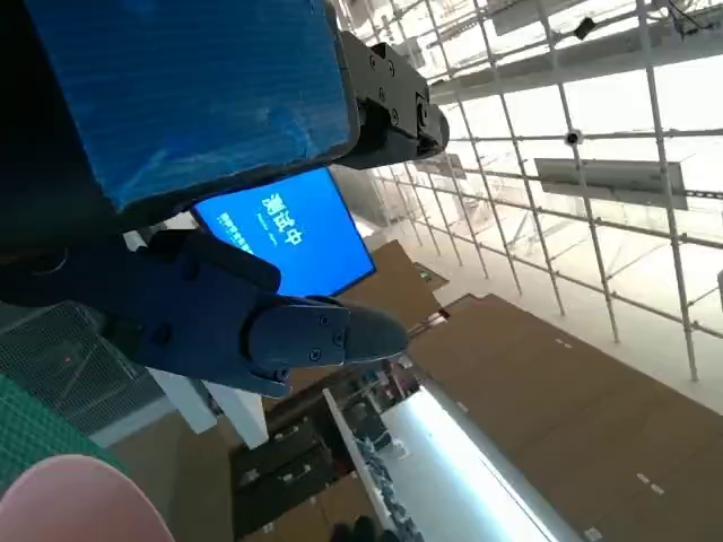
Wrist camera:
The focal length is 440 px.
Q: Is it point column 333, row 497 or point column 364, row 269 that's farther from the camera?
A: point column 333, row 497
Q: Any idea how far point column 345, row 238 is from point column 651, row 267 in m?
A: 2.73
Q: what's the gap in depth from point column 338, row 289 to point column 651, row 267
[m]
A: 1.79
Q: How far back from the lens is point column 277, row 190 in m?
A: 1.15
